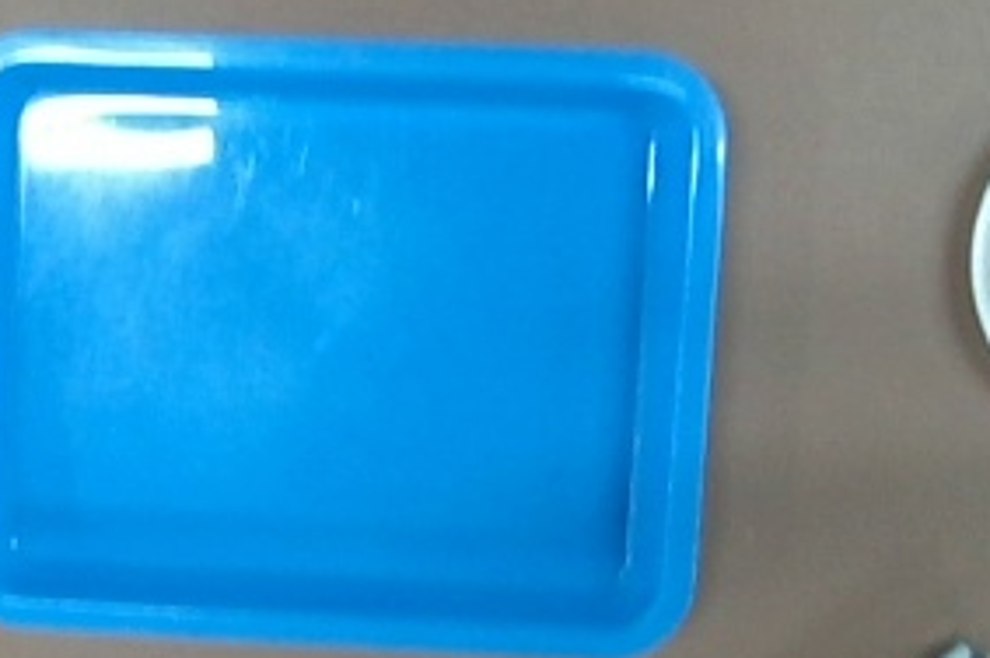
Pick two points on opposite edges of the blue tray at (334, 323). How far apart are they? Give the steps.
Real span ≈ 26.3 cm
Edge pixels: (314, 643), (341, 45)
Apparent span = √((341 - 314)² + (643 - 45)²) = 599 px
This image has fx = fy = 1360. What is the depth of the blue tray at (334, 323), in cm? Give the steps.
Distance = focal length · real span / apparent span = 1360 · 26.3 / 599 = 59.7 cm
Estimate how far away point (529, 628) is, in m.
0.60
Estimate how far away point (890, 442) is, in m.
0.61
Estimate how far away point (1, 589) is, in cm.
61.3
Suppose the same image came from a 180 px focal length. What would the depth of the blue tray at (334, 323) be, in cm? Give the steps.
Distance = focal length · real span / apparent span = 180 · 26.3 / 599 = 7.9 cm
